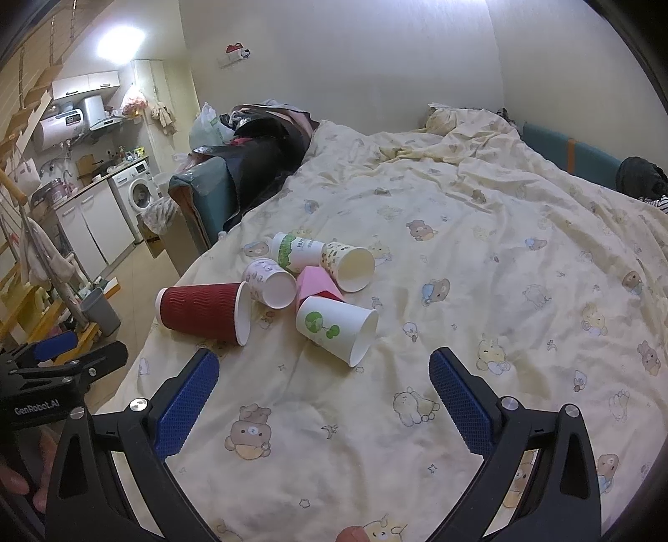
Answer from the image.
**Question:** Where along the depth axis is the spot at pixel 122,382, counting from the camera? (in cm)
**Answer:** 28.4

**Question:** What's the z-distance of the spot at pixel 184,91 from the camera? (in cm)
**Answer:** 244.9

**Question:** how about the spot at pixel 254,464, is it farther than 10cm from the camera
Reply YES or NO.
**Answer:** YES

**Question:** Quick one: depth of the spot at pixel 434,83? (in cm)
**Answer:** 114.1

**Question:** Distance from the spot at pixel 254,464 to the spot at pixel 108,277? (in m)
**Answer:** 2.465

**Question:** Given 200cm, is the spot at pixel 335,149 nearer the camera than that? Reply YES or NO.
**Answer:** YES

